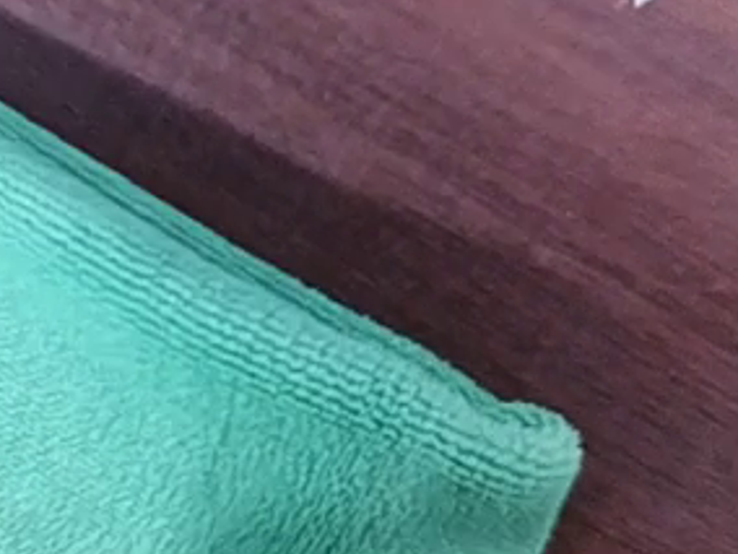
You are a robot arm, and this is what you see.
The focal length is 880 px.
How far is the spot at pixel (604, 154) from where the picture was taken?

12.0 cm

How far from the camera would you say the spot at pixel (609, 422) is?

12.0 cm

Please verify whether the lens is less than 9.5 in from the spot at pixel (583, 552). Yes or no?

yes

